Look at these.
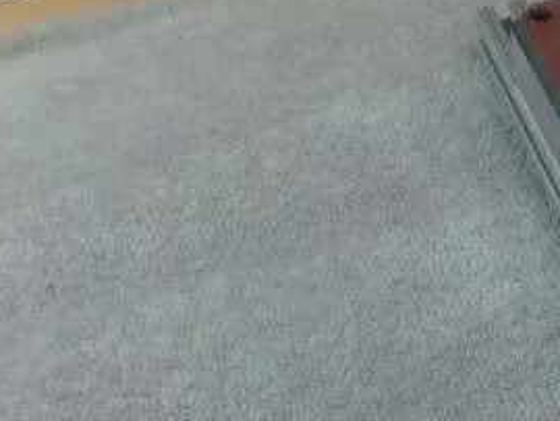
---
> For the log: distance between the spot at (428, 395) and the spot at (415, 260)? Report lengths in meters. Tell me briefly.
Roughly 0.070 m.
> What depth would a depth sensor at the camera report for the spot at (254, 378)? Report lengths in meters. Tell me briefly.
Depth: 0.446 m.
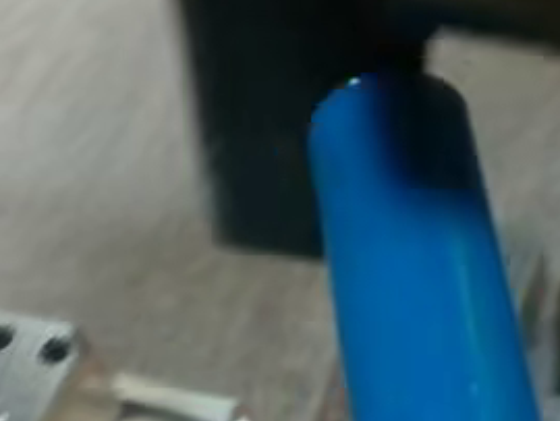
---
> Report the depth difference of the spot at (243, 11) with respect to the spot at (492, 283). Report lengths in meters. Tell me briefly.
By about 0.027 m.
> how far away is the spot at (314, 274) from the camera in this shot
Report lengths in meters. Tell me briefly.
About 0.484 m from the camera.
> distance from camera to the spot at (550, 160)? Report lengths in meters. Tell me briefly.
I'd estimate 0.492 m.
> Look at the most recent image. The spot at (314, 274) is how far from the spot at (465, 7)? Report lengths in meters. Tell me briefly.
Around 0.370 m.
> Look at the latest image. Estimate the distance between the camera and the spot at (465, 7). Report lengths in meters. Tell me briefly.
That's 0.117 m.
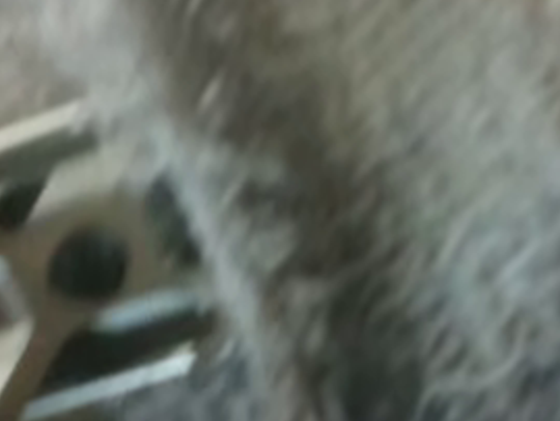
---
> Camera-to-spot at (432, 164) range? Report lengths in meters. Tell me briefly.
Roughly 0.104 m.
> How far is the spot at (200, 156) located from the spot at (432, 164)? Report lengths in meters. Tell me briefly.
roughly 0.020 m
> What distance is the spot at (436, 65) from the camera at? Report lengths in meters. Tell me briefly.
Looks like 0.102 m.
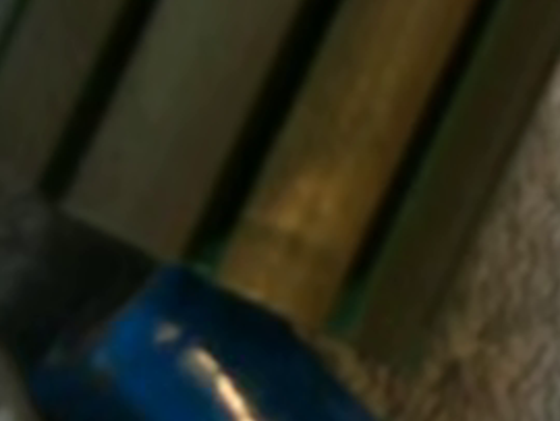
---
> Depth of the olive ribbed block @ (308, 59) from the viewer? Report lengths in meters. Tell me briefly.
The depth is 0.083 m.
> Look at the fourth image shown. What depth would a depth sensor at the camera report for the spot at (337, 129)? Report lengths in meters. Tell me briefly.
0.081 m.
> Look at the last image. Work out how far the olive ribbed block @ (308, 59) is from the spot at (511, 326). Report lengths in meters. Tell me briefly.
I get 0.041 m.
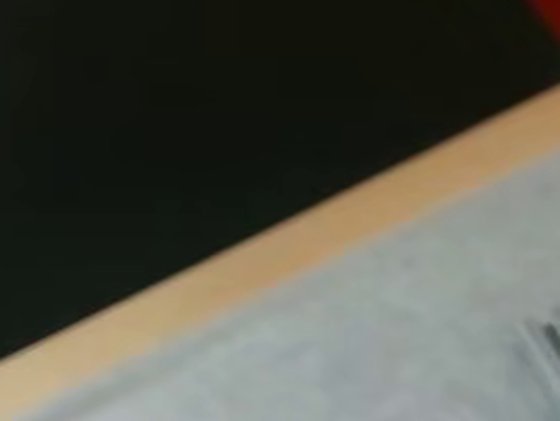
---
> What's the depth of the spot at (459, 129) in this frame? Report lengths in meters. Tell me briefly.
The camera is 1.131 m from the spot at (459, 129).
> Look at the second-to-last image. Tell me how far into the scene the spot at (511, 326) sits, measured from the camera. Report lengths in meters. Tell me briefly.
0.113 m from the camera.
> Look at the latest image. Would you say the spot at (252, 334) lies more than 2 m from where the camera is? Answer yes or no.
No
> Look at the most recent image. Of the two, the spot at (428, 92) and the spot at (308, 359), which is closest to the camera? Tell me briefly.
Going with the spot at (308, 359).
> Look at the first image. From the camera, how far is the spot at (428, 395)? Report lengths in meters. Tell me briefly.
Looks like 0.423 m.
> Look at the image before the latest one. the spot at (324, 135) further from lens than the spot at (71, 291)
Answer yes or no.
No
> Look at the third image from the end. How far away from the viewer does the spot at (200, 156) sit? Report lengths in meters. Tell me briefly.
Looks like 0.109 m.
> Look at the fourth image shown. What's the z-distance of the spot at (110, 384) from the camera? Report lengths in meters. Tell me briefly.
Somewhere near 0.094 m.
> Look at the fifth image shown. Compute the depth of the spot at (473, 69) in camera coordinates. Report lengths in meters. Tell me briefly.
That's 1.098 m.
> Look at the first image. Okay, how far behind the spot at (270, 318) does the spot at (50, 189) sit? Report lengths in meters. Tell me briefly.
Looks like 0.093 m.
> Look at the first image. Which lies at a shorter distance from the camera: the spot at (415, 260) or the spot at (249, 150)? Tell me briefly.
It looks like the spot at (415, 260) is nearer.
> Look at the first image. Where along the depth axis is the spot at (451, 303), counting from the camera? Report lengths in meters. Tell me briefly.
Roughly 0.455 m.
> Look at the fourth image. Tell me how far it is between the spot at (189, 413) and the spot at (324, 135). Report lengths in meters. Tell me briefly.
Best guess: 0.025 m.
